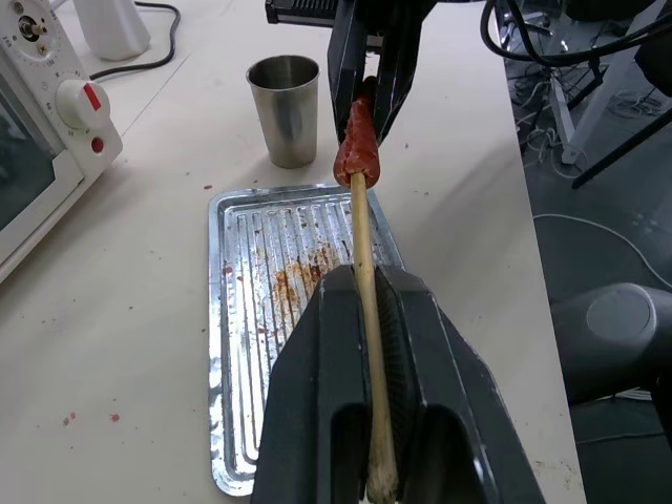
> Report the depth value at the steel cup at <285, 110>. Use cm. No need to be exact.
It's roughly 34 cm from the lens.
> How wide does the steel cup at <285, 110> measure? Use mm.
Something like 51 mm.
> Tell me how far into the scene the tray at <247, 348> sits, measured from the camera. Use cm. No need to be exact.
Depth: 26 cm.
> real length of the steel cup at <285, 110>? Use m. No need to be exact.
0.10 m, roughly.
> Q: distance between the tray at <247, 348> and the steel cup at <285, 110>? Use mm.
Around 195 mm, point to point.
